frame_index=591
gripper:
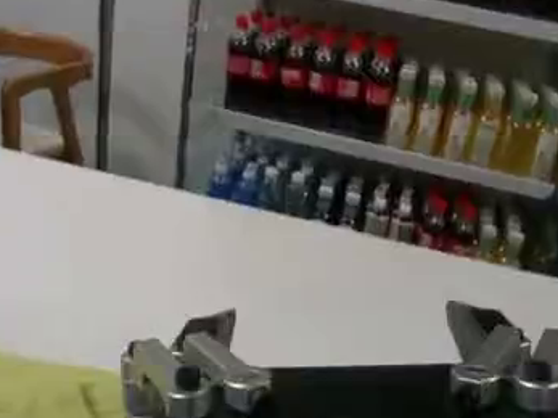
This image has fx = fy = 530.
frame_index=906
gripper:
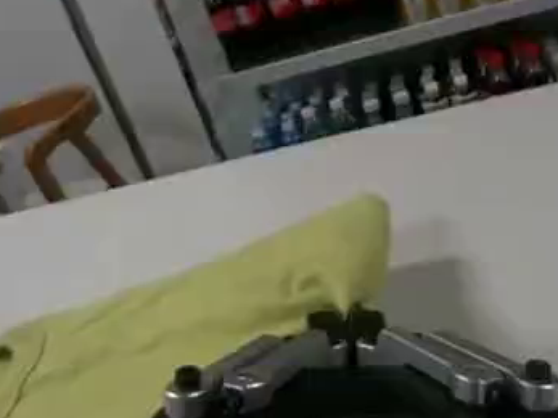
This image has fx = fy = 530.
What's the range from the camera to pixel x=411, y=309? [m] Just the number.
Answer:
0.28
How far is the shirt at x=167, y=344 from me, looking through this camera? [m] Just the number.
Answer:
0.32
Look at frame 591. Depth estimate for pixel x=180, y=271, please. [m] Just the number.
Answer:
0.50
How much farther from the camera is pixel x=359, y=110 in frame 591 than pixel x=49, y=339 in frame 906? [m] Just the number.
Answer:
0.97
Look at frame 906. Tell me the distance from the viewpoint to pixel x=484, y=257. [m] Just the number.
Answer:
0.29
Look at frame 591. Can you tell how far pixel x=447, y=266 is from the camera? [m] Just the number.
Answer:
0.59
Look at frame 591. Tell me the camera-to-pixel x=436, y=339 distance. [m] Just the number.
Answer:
0.45
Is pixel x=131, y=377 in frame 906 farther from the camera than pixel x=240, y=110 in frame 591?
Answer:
No.
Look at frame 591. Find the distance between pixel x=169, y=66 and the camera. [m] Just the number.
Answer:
2.03
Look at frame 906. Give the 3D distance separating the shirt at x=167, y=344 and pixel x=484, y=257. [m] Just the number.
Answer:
0.19
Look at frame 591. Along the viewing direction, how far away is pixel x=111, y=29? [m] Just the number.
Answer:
2.05
